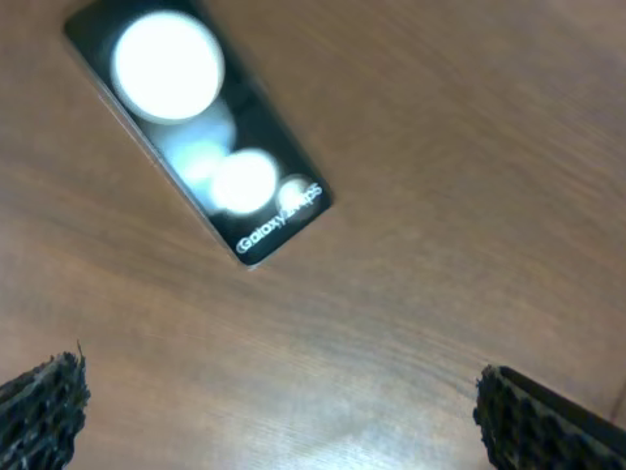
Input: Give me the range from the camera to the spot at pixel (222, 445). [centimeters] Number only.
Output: 26.6
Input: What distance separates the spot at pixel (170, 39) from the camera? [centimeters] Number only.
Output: 22.7
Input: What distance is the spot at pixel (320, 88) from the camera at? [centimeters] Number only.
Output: 25.9
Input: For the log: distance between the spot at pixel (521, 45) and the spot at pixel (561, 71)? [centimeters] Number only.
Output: 3.8
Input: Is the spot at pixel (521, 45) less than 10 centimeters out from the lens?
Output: No
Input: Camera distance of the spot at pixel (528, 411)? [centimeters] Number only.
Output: 8.4
